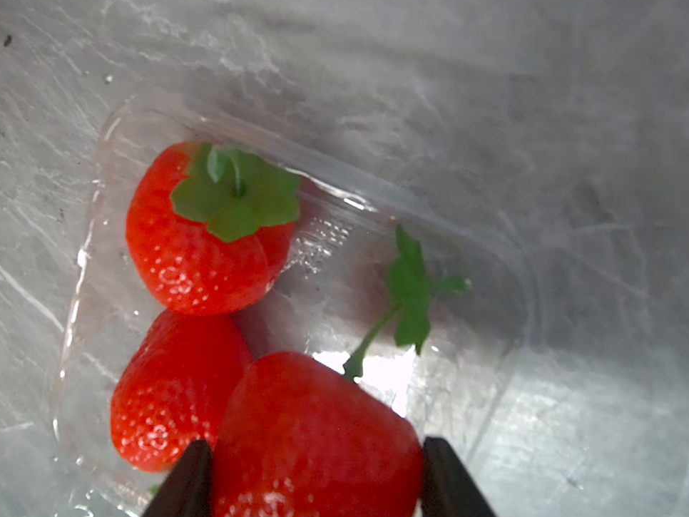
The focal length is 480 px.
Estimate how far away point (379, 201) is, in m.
0.125
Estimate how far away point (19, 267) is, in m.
0.169
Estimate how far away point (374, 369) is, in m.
0.133
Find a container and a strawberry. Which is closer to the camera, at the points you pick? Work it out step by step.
Container: at (325, 301), depth ≈ 13.4 cm
Strawberry: at (215, 203), depth ≈ 10.4 cm
Depths: 10.4 < 13.4
Closer to the camera: strawberry
